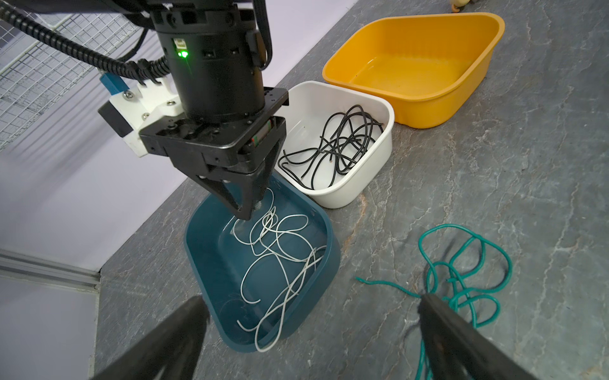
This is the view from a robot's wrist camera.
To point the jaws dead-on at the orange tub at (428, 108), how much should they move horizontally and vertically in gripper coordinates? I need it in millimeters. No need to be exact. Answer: right: 158 mm, then up: 49 mm
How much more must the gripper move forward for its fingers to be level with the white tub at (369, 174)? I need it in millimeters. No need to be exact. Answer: 201 mm
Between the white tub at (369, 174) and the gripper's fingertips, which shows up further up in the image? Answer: the white tub at (369, 174)
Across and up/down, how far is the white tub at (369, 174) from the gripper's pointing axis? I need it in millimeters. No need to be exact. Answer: right: 84 mm, then down: 27 mm
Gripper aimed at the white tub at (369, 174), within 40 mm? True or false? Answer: false
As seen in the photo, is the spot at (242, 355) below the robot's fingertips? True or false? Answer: true
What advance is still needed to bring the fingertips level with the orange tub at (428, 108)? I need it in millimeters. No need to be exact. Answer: 226 mm
